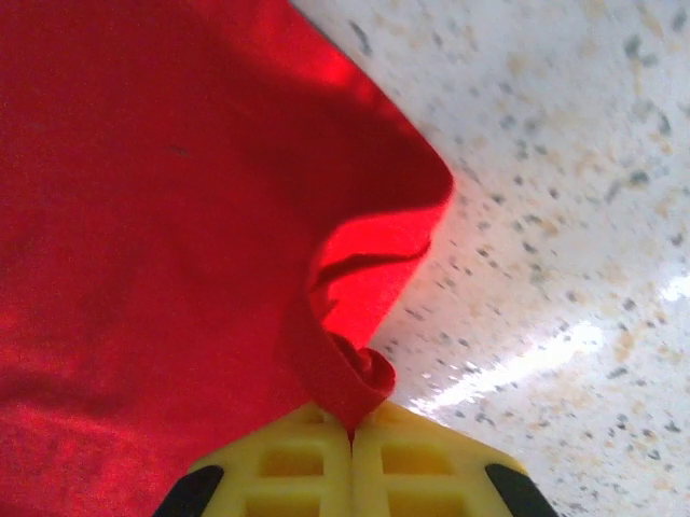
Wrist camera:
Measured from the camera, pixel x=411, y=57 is 9.2 centimeters away.
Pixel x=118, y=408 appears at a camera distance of 18.4 centimeters.
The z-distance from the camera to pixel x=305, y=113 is 10.6 centimeters.
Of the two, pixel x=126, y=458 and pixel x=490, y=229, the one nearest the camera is pixel x=490, y=229.
